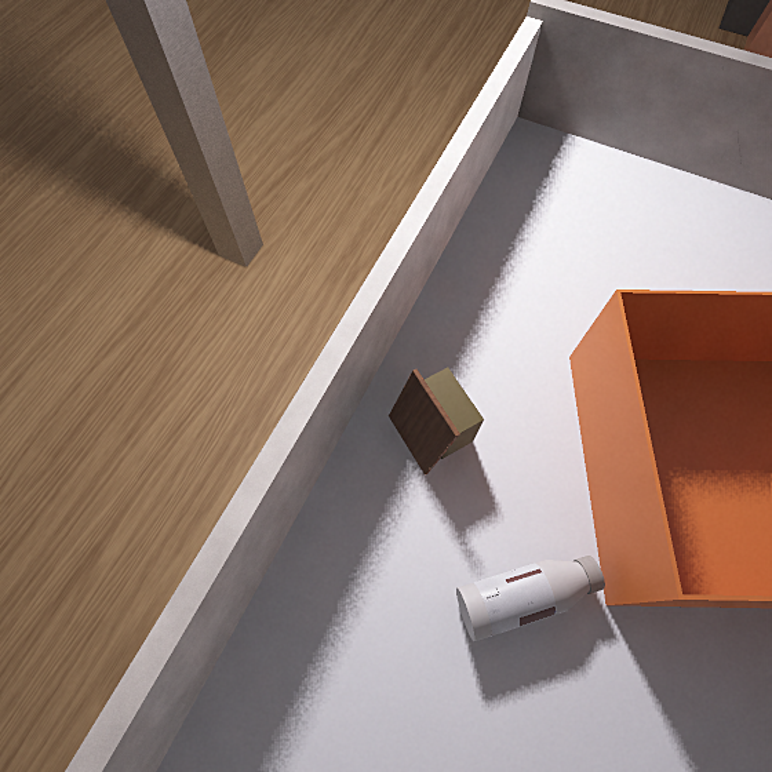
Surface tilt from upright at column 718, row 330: 0°
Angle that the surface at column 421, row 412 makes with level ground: 73°
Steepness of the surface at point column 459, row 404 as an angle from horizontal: 0°
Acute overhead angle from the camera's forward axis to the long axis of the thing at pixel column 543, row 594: 73°
